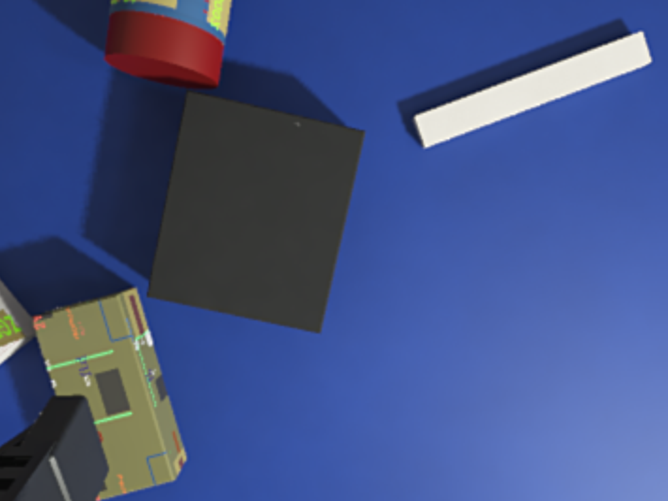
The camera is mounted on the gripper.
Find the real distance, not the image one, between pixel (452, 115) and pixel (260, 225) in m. 0.093 m.
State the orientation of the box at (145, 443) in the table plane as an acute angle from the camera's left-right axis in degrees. 75°.
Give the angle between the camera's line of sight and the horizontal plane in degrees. 87°.
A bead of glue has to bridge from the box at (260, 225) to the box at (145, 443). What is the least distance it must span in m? 0.010 m.
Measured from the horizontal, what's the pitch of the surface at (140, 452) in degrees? 0°.
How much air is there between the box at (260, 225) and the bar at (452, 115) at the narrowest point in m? 0.024 m.
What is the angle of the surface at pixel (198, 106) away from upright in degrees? 90°.
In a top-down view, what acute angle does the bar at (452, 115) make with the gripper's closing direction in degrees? 19°.
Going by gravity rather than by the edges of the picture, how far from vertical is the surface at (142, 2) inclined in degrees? 79°.
